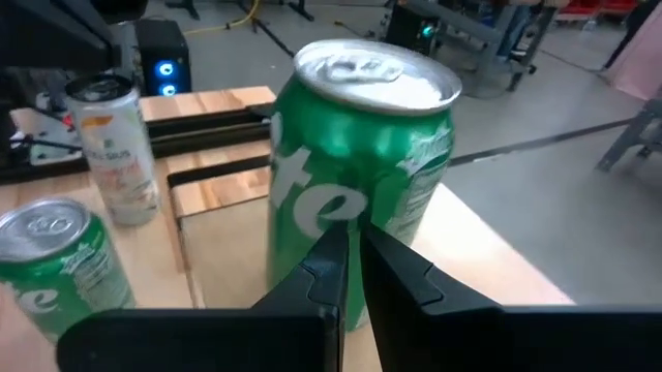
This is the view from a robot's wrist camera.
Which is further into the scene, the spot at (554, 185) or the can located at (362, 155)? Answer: The spot at (554, 185)
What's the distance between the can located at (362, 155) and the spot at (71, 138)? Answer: 18.8 inches
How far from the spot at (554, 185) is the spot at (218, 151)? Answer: 87.3 inches
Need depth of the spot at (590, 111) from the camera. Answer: 120.6 inches
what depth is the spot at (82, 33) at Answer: 4.8 inches
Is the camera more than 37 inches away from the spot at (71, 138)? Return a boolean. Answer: False
